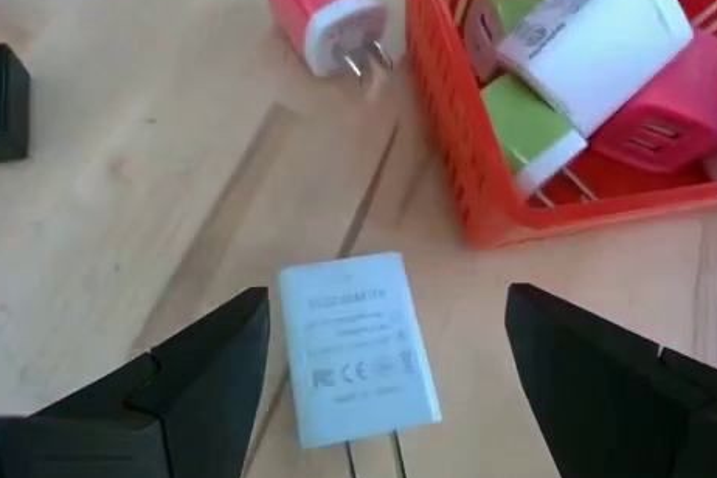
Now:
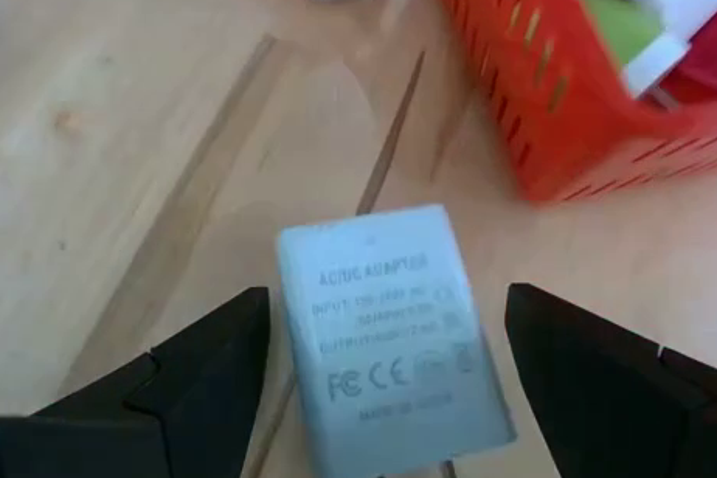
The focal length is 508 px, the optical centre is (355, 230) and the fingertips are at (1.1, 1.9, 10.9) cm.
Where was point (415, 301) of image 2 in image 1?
[375, 322]
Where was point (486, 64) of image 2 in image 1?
[442, 142]
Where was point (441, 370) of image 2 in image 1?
[391, 370]
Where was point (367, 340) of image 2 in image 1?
[340, 348]
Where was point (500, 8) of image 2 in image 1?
[451, 106]
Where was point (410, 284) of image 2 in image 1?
[372, 310]
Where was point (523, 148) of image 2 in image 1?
[465, 209]
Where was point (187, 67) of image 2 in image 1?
[213, 127]
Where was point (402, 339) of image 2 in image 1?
[365, 348]
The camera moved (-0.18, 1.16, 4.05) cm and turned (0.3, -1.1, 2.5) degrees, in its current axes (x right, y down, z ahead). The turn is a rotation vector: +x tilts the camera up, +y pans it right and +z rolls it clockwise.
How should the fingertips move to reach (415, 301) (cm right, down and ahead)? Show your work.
In image 1: (375, 322)
Lens distortion: small
Without the rotation = (375, 322) rotated by (-0.3, 1.1, -2.5) degrees = (389, 324)
Disparity in x = 389 - 415 = -26 px
Pixels from centre = 389 - 355 = 34 px
Depth = (focal length * move right - pixels from centre * move ahead) / disparity = (508 * (-0.18) - 34 * 4.05) / (-26) = (-91.44 - 137.7) / (-26) = -229.14 / (-26) = 8.8 cm
Right of the camera = (x - centre x) * depth / focal length = (415 - 355) * 8.8 / 508 = 1.0 cm
Down from the camera = (y - centre y) * depth / focal length = (301 - 230) * 8.8 / 508 = 1.2 cm
From the fingertips = (right, down, depth) - fingertips = (1.0, 1.2, 8.8) - (1.1, 1.9, 10.9) = (-0.1, -0.7, -2.1) cm
If I closed now, would that point be between the fingertips? maybe
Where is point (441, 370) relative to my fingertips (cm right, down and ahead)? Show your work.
In image 1: (391, 370)
Lens distortion: small
Without the rotation = (391, 370) rotated by (-0.3, 1.1, -2.5) degrees = (407, 371)
Disparity in x = 407 - 441 = -34 px
Pixels from centre = 407 - 355 = 52 px
Depth = (focal length * move right - pixels from centre * move ahead) / disparity = (508 * (-0.18) - 52 * 4.05) / (-34) = (-91.44 - 210.6) / (-34) = -302.04 / (-34) = 8.9 cm
Right of the camera = (x - centre x) * depth / focal length = (441 - 355) * 8.9 / 508 = 1.5 cm
Down from the camera = (y - centre y) * depth / focal length = (370 - 230) * 8.9 / 508 = 2.5 cm
From the fingertips = (right, down, depth) - fingertips = (1.5, 2.5, 8.9) - (1.1, 1.9, 10.9) = (0.4, 0.6, -2.0) cm
If I closed now, would that point be between the fingertips? yes
